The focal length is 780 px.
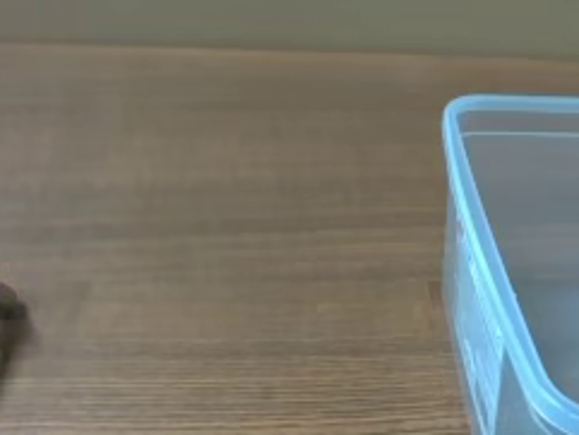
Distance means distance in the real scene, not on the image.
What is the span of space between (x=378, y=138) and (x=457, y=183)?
22.8 cm

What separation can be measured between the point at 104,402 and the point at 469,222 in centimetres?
16.5

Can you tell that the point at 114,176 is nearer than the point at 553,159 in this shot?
No

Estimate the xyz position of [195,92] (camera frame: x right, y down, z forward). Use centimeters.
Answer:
(-6.2, -8.5, 54.7)

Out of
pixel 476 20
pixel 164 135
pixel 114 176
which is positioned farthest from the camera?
pixel 476 20

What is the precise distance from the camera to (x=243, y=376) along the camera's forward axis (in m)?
0.331

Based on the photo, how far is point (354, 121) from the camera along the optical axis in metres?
0.514

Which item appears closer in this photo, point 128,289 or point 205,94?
point 128,289

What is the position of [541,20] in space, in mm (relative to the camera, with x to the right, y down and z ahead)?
(197, -154, 592)

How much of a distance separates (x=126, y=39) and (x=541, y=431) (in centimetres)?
49.3

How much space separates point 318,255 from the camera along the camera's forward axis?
39.7 cm

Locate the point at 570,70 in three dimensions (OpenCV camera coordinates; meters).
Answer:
(0.221, -0.115, 0.592)

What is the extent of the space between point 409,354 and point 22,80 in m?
0.351

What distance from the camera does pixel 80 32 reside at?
608 mm

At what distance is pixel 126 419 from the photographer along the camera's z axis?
0.313 metres

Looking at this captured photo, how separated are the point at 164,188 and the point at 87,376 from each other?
0.141 meters

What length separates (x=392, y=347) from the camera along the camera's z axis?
0.343 meters

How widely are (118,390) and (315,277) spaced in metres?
0.107

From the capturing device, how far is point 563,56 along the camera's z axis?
0.608m

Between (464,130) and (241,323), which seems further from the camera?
(241,323)

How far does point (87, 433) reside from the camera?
1.010 feet

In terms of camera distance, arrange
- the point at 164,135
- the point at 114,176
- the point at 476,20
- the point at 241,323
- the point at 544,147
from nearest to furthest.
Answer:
the point at 544,147 → the point at 241,323 → the point at 114,176 → the point at 164,135 → the point at 476,20

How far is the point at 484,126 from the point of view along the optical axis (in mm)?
326
